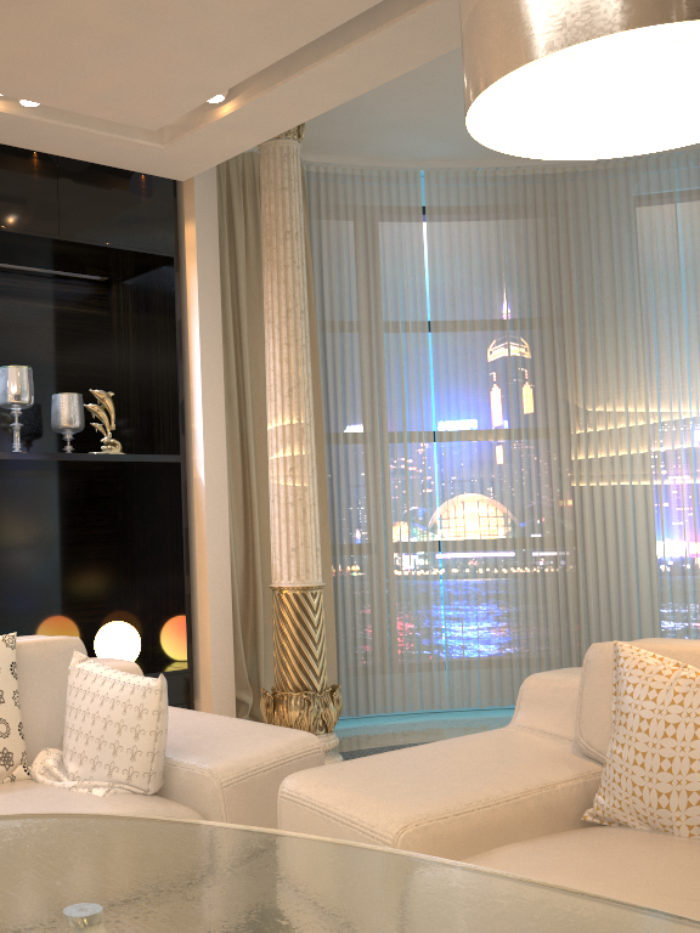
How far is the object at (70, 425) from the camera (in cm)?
496.5
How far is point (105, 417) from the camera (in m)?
4.74
